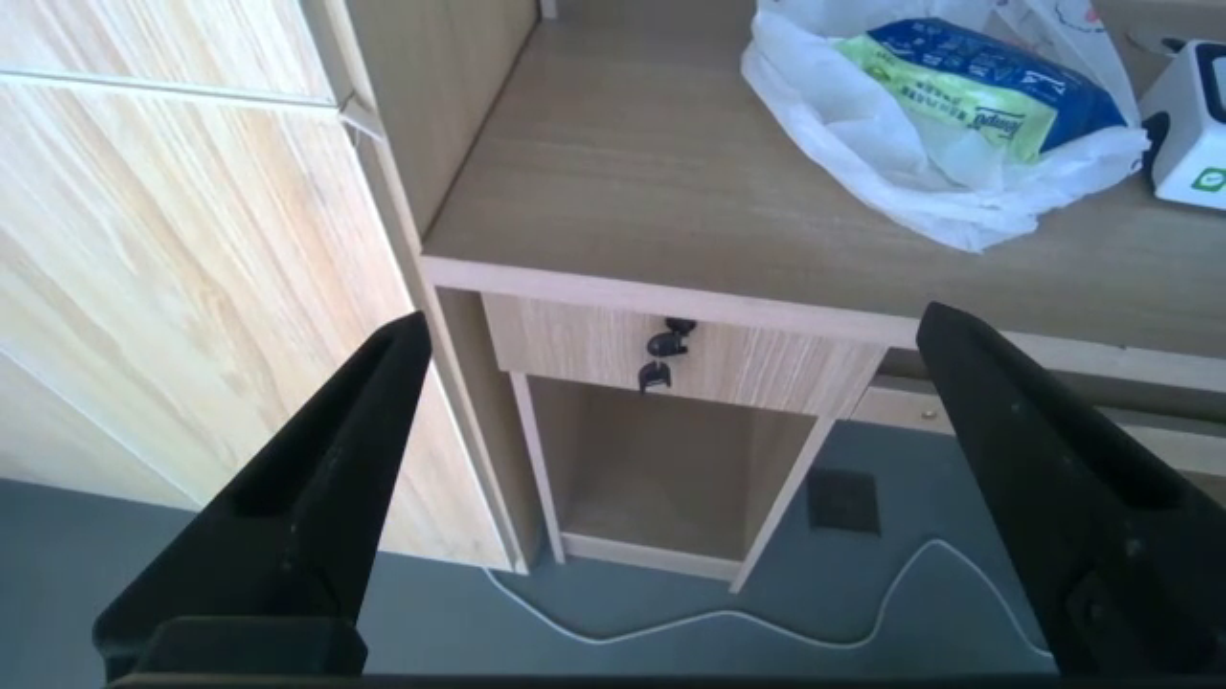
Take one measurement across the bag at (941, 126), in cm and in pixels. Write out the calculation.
Physical size ≈ 26.5 cm
Endpoints: (782, 126), (1138, 126)
Size in the image = 1138 − 782 = 356 px
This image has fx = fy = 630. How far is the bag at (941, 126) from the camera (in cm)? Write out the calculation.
Distance = focal length × physical size / size in the image = 630 × 26.5 / 356 = 46.9 cm
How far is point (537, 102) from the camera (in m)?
0.512
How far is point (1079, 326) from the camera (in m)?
0.390
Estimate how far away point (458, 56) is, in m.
0.429
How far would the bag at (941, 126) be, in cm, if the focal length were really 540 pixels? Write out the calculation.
Distance = focal length × physical size / size in the image = 540 × 26.5 / 356 = 40.2 cm
